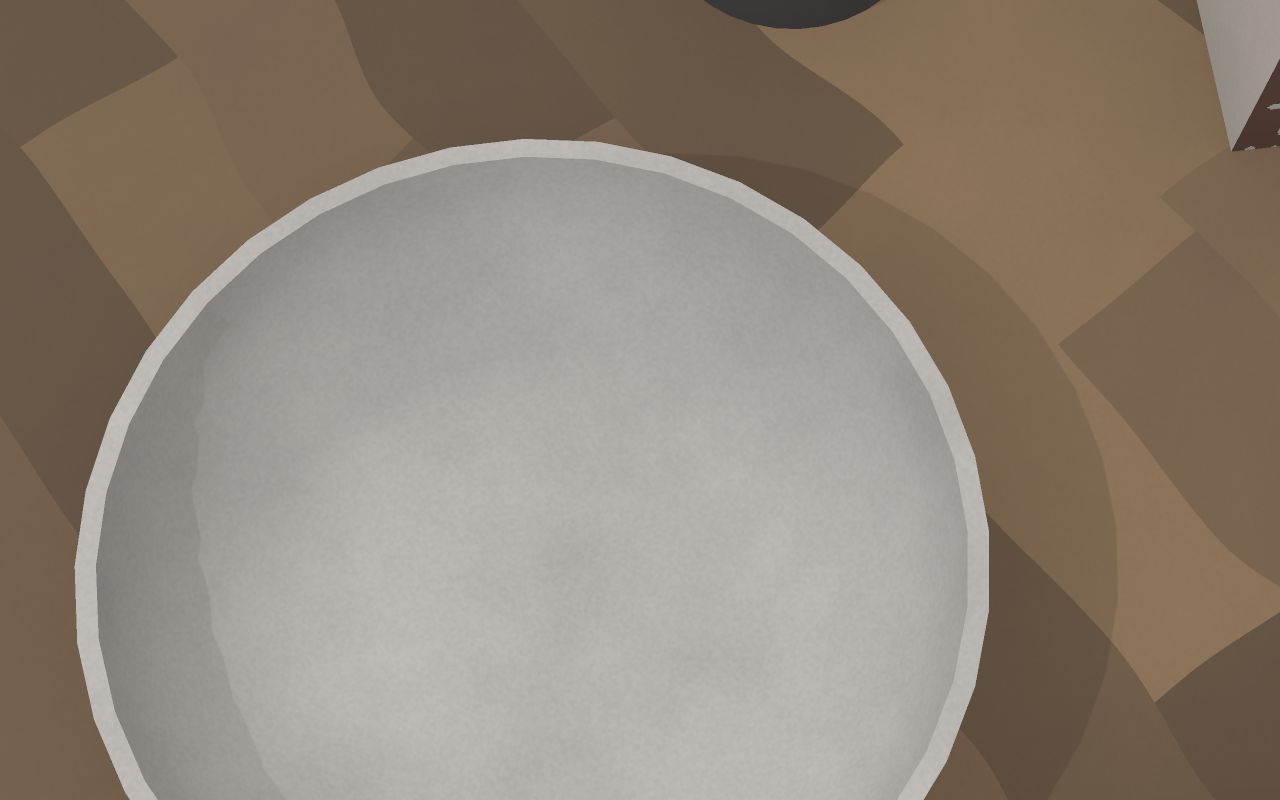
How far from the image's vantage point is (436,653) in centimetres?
33.2

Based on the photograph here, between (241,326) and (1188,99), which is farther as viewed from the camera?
(1188,99)

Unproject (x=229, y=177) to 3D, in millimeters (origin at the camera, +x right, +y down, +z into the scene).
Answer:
(-69, -37, 365)

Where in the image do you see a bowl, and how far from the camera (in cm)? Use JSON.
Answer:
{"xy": [534, 504], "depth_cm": 34.0}

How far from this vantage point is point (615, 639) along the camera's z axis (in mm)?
333

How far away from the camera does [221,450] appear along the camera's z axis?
331 mm

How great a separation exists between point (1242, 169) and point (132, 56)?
18.8 centimetres

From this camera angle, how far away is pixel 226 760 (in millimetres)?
316

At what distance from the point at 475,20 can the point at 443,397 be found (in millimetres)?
71

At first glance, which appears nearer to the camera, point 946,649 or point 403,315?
point 946,649

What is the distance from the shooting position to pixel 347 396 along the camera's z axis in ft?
1.121

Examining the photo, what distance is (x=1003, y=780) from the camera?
328mm

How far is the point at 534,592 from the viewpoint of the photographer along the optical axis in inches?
13.20

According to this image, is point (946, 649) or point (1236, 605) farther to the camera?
point (1236, 605)

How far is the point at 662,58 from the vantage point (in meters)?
0.372

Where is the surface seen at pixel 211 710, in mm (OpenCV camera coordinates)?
(-63, 45, 319)

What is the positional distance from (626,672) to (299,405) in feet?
0.214

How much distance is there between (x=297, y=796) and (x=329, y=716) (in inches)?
0.57
